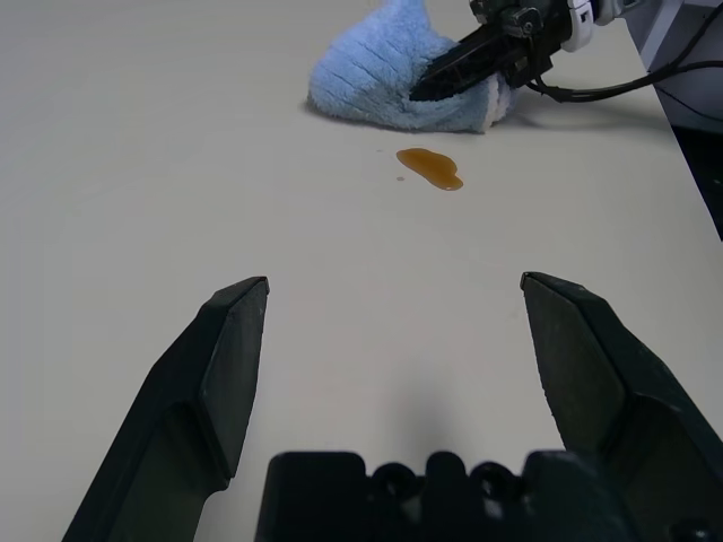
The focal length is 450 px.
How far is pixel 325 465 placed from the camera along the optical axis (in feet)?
0.203

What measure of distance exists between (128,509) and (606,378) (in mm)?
81

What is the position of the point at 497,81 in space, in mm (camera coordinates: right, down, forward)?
(103, -146, 338)

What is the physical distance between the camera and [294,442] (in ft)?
0.536

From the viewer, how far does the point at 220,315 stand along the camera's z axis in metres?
0.094

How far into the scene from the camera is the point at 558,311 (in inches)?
4.14

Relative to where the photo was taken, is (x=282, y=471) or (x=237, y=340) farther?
(x=237, y=340)

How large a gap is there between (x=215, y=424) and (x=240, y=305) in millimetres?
29

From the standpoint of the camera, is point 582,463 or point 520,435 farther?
point 520,435

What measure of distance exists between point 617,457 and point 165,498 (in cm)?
7.9

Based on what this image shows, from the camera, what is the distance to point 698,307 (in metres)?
0.231

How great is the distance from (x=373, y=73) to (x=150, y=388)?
315 mm

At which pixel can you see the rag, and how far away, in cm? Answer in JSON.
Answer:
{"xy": [383, 69], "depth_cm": 33.7}

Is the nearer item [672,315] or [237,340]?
[237,340]

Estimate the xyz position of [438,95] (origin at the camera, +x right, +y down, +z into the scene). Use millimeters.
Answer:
(59, -137, 341)

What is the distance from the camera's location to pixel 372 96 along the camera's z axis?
34.1 cm

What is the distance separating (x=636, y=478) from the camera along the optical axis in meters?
0.078

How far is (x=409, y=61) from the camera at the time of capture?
1.106 ft
